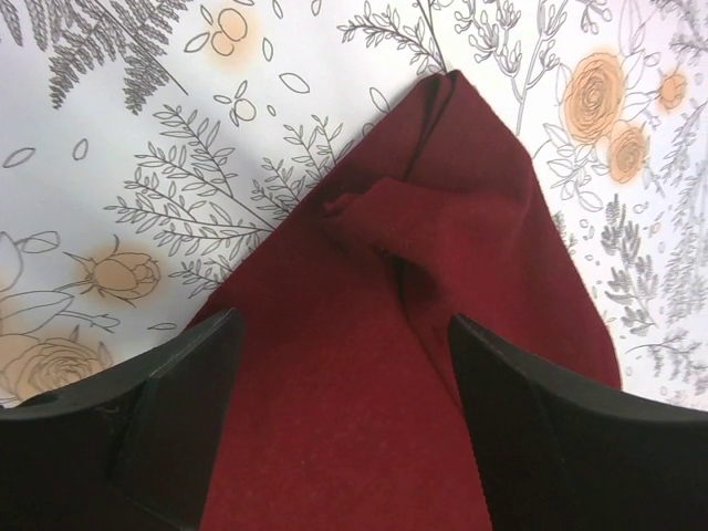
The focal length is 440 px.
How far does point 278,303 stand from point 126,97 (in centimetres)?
8.2

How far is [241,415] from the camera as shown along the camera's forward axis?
6.67 inches

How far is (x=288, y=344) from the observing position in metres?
0.169

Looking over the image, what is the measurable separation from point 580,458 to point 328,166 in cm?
11.8

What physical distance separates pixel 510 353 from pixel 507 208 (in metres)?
0.093

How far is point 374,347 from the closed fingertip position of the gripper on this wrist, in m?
0.042

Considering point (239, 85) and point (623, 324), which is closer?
point (239, 85)

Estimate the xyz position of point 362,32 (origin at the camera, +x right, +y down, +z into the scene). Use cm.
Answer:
(0.6, -8.0, 14.5)

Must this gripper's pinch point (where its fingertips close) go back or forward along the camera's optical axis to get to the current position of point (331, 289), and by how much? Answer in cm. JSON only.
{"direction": "forward", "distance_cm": 1.8}

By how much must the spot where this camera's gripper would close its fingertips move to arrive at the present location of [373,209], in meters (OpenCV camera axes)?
(0.011, -0.039, 0.006)

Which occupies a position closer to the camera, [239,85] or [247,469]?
[239,85]

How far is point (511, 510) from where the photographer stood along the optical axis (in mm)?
93

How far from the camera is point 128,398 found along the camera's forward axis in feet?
0.253

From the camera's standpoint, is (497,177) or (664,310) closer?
(497,177)

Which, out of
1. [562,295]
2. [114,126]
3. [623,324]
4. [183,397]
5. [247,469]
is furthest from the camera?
[623,324]

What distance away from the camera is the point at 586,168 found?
20.8cm

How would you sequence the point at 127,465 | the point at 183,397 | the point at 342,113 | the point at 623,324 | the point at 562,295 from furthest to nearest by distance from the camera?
1. the point at 623,324
2. the point at 562,295
3. the point at 342,113
4. the point at 183,397
5. the point at 127,465

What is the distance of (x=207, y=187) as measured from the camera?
0.459ft

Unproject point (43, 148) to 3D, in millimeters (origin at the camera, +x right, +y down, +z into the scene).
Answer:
(-84, -33, 119)

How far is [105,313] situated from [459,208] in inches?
5.18

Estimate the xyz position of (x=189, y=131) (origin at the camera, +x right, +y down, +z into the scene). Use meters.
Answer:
(-0.048, -0.043, 0.133)

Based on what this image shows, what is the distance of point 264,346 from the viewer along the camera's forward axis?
165 mm

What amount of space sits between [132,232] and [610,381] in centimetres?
27.7

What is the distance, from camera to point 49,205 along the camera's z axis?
123 mm

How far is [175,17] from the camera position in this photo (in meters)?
0.122

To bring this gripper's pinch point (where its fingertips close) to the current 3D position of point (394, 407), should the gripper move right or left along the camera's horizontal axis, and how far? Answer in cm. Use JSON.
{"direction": "right", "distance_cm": 2.4}

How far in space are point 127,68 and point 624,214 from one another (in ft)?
0.785
